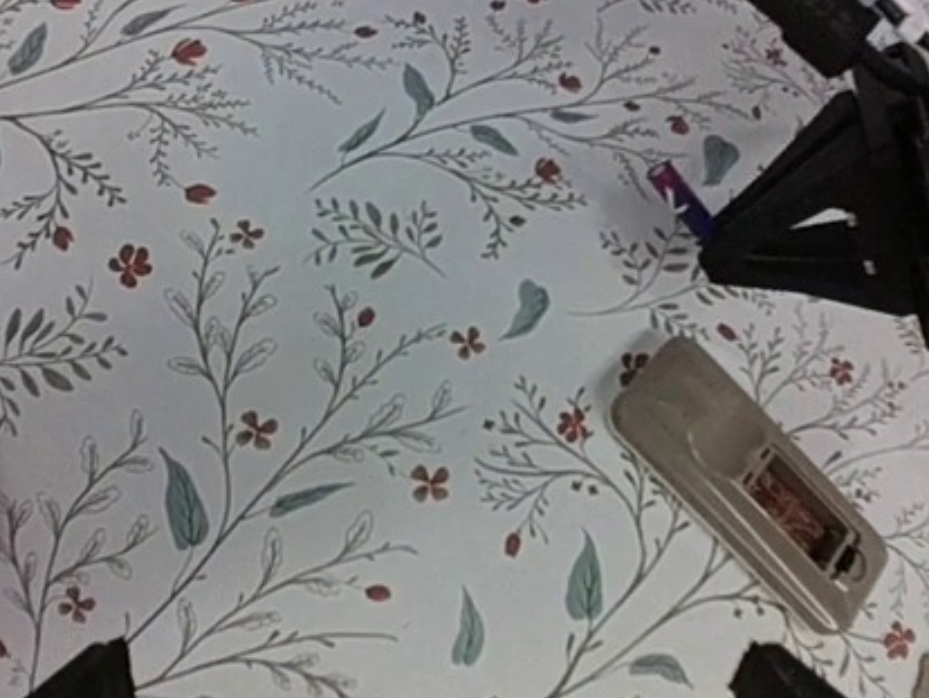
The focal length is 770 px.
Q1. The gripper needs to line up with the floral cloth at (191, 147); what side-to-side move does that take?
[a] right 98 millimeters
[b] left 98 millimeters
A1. b

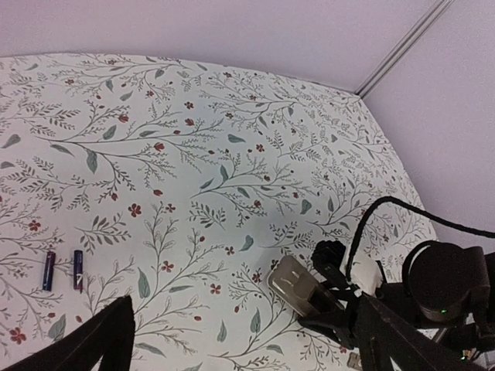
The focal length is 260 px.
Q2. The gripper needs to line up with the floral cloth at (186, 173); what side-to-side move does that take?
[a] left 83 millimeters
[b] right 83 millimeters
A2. a

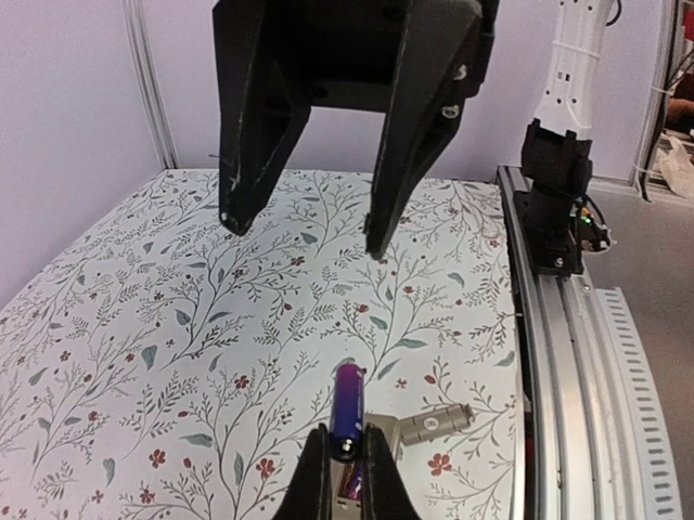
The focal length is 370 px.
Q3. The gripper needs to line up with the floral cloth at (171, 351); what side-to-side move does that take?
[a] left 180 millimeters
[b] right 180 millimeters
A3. a

